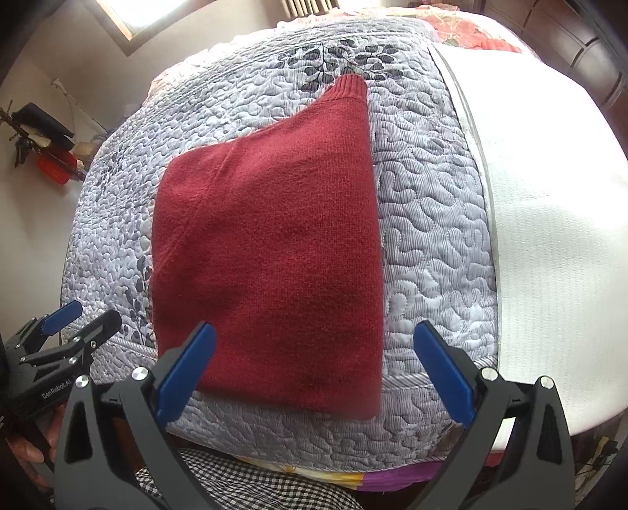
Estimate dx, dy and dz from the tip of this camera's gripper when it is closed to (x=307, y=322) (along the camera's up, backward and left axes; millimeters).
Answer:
(-12, -47, 7)

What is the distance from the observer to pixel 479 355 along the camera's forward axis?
0.188m

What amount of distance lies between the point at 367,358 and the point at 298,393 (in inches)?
2.60

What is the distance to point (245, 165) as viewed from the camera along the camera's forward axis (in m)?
0.222

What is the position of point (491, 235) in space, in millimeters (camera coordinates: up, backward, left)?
(24, -212, -192)

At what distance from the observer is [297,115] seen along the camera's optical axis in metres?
0.235

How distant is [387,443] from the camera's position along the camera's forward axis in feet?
0.612

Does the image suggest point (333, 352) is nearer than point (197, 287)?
Yes

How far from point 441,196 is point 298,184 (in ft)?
0.475

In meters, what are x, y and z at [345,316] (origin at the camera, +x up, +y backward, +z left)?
(-0.042, -0.170, -0.022)

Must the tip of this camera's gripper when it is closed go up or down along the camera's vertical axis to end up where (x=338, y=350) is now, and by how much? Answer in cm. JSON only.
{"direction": "down", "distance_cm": 3.2}

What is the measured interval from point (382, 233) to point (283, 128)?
6.13 inches

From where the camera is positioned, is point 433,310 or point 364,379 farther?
point 433,310

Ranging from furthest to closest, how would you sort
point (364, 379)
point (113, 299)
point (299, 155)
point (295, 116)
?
point (113, 299) → point (295, 116) → point (299, 155) → point (364, 379)

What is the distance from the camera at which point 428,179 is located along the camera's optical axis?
22.3 centimetres

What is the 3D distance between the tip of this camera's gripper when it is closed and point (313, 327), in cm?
4.9

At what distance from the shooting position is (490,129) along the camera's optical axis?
0.198 meters

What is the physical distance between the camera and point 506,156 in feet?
0.616

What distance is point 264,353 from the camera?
0.186 m

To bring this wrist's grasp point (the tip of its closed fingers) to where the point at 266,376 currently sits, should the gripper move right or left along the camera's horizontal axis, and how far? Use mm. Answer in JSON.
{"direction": "left", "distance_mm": 43}

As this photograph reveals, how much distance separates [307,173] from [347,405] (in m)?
0.192

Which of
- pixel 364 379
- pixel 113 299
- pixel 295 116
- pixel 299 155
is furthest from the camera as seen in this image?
pixel 113 299

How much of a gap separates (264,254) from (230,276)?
37 millimetres

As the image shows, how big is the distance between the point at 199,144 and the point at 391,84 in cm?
28.4

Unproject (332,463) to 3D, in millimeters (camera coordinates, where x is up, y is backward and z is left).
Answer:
(-238, -203, -20)

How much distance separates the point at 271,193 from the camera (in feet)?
0.653
